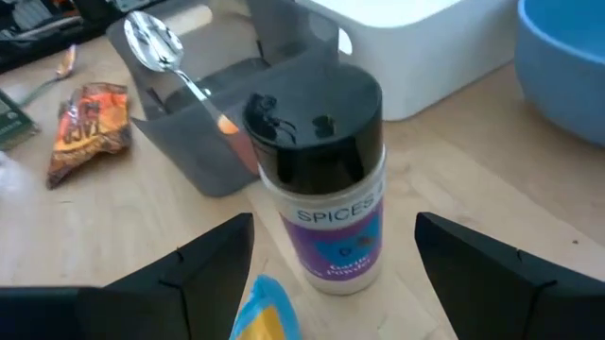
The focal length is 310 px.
Give the depth of the spot at (404, 34) relative to the camera. Report lengths in millimetres.
Answer: The depth is 182 mm.
Tell me which of the spoon seen at (156, 42) and the spice jar seen at (326, 179) is more distant from the lens.
Answer: It's the spoon.
What's the z-distance of the spot at (25, 243) from the camera, in millimetres?
Answer: It's 234 mm away.
Report the point-to-point distance between the spice jar seen at (326, 179) and the spoon seen at (156, 42). Report lengths in millimetres.
Answer: Close to 261 mm.
which of the spot at (155, 54) and the spot at (146, 228) does the camera see from farther away
Answer: The spot at (155, 54), it's more distant.
